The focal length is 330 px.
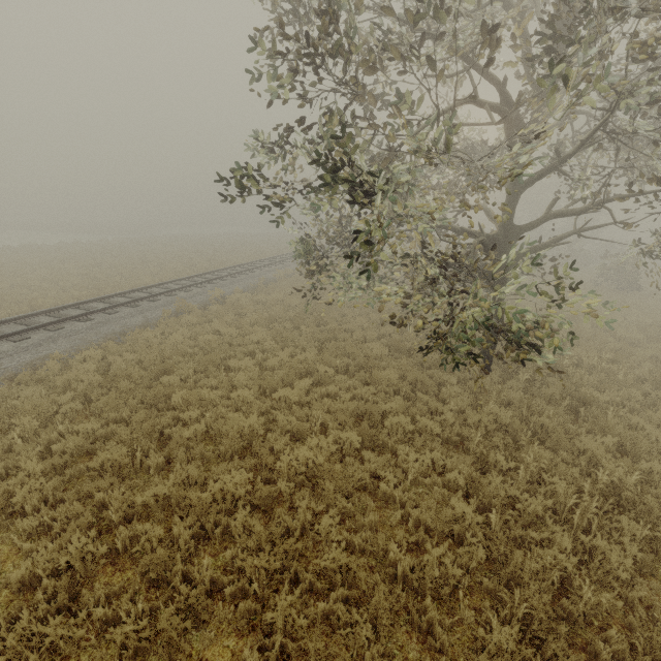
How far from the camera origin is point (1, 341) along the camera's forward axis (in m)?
10.5

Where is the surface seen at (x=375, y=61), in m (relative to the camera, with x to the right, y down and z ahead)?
(0.72, -4.29, 5.27)

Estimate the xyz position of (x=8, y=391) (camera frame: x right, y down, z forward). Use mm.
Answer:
(-8076, 1543, 8297)

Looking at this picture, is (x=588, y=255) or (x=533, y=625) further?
(x=588, y=255)

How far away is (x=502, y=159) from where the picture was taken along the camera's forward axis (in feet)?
15.4

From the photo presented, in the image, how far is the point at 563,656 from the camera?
12.9 feet

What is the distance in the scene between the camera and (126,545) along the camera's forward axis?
16.6ft

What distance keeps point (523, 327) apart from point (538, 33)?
16.0 feet

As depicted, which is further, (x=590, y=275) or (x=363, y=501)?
(x=590, y=275)

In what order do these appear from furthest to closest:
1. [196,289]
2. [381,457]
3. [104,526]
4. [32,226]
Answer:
[32,226]
[196,289]
[381,457]
[104,526]

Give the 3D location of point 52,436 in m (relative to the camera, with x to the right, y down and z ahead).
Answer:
(-5.83, 2.22, 6.92)

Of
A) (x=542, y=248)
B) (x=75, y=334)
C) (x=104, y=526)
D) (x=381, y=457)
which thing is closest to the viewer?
(x=104, y=526)

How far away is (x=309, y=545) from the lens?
5145mm

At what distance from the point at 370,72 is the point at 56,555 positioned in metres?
8.62

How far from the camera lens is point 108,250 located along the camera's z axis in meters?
30.6

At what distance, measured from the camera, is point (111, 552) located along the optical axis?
495 centimetres

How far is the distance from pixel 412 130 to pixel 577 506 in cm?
718

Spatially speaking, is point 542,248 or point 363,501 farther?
point 542,248

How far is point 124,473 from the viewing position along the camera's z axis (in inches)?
245

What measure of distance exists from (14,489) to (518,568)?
8069 millimetres

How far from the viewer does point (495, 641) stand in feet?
12.1

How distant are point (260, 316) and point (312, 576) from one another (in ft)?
36.4
